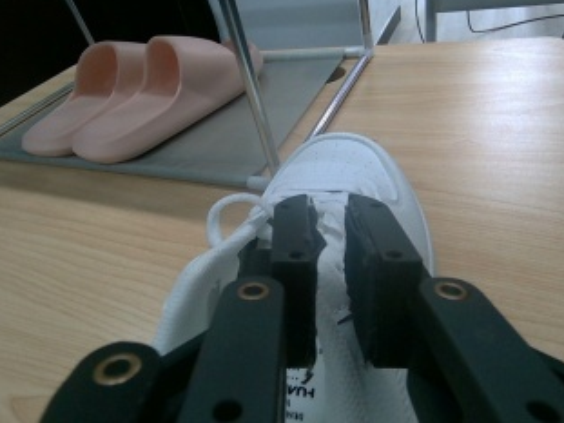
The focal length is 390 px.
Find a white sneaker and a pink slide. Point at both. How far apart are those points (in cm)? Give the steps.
White sneaker: pixel (347, 400), depth: about 9.3 cm
Pink slide: pixel (109, 66), depth: about 50.8 cm
Offset across the image: about 33.9 cm
Depth offset = 50.8 - 9.3 = 41.5 cm
Distance = sqrt(offset across the image^2 + depth offset^2) = sqrt(33.9^2 + 41.5^2) = 53.6 cm
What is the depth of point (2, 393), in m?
0.235
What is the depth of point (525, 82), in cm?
36.6
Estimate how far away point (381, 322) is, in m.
0.080
